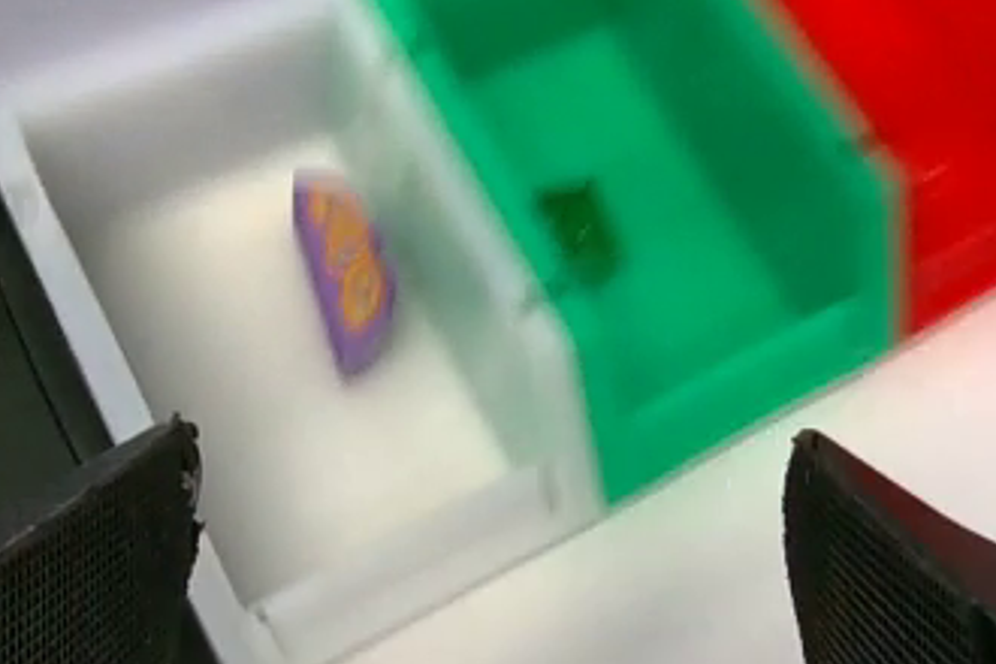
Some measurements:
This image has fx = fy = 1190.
Which sideways direction should the gripper take to stay clear of the seemingly purple lego at (348, 273)? Answer: right
So if the seemingly purple lego at (348, 273) were to go to where the bins at (750, 375) is, what's that move in the camera's left/right, up/down and forward/back? Use centimetres. Answer: right 12.9; down 3.3; back 0.3
Someone wants to drag the white bin at (221, 348) to the bins at (750, 375). Do they drag it right or left in the picture? Answer: right
